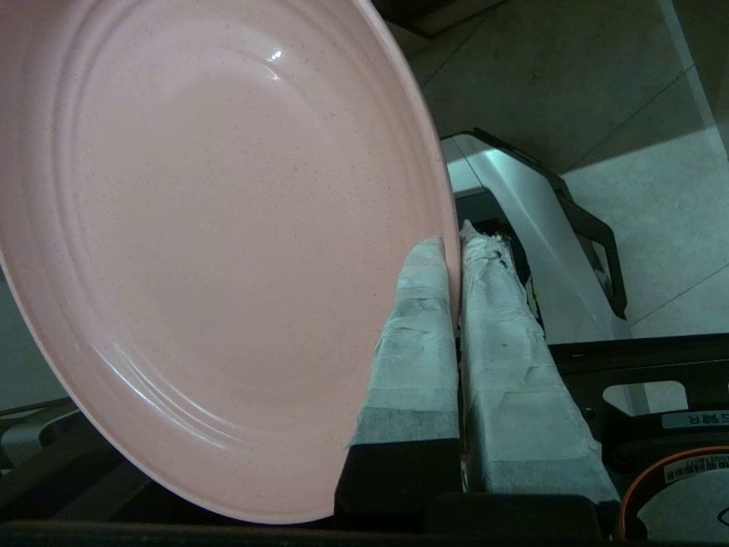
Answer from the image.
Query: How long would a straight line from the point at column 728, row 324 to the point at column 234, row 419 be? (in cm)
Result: Roughly 102.2 cm.
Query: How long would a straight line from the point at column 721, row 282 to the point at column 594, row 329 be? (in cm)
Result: Roughly 36.7 cm.
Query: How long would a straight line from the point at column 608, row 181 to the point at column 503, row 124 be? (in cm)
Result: Roughly 23.9 cm.
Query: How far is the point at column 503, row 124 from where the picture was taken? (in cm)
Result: Roughly 96.6 cm.
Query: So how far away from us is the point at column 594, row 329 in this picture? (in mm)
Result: Roughly 724 mm.
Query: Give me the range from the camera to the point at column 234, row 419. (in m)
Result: Roughly 0.206 m.
